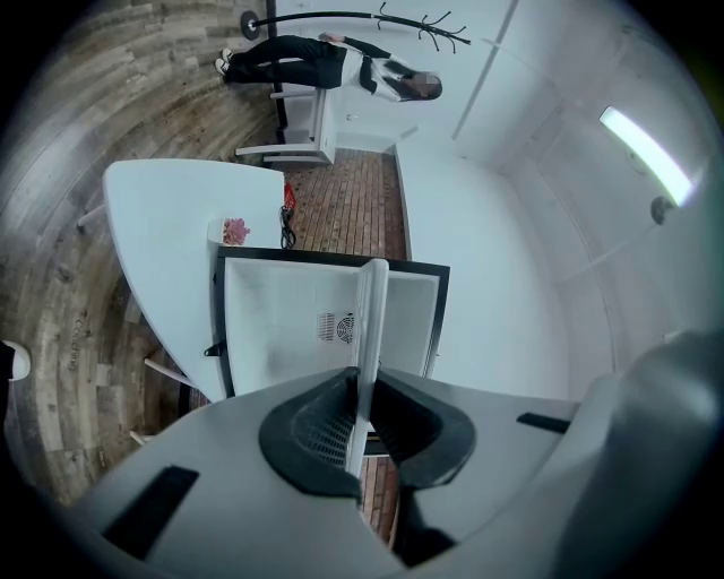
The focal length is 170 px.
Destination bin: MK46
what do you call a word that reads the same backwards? A palindrome
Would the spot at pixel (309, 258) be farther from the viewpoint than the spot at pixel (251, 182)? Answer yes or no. no
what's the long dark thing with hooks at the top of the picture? It's a coat rack.
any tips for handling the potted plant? Hold it by the pot, gently.
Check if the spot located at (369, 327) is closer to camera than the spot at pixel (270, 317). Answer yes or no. yes
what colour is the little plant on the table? The little plant is pink.
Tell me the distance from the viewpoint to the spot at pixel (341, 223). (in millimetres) 1242 millimeters
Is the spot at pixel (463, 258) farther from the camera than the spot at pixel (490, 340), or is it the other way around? the spot at pixel (463, 258)
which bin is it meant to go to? MK46
